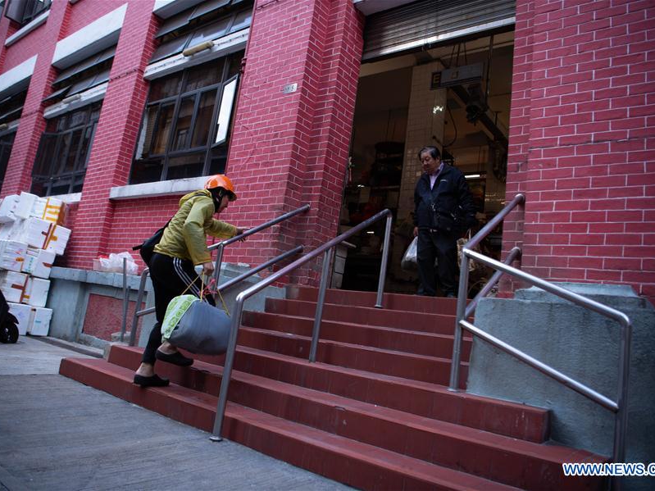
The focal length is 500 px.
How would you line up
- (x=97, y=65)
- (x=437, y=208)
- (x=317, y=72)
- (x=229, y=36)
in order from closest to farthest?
(x=437, y=208)
(x=317, y=72)
(x=229, y=36)
(x=97, y=65)

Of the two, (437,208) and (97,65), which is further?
(97,65)

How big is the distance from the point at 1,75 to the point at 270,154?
12210 mm

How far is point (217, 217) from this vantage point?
6734mm

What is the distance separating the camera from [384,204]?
10.5 m

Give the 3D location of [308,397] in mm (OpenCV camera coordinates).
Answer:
(-139, 1109, 3651)

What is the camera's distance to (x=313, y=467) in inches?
119

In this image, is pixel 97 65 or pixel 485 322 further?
pixel 97 65

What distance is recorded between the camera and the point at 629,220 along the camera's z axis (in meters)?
3.63

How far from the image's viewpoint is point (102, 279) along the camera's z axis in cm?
797

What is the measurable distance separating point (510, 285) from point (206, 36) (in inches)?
273

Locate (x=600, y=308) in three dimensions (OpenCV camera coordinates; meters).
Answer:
(1.48, 0.34, 2.73)

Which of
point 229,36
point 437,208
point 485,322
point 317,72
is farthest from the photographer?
point 229,36

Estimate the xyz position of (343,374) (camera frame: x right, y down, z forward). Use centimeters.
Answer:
(13, 100, 387)

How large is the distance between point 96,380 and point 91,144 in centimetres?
695

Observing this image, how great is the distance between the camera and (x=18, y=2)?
1429cm

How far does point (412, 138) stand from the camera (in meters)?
9.51

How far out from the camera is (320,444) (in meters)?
3.04

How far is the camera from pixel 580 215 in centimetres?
382

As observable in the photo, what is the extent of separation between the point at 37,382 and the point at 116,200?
185 inches

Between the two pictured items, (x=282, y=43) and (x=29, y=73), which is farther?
(x=29, y=73)

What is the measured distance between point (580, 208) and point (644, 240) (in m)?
0.49

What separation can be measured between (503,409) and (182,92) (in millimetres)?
7625
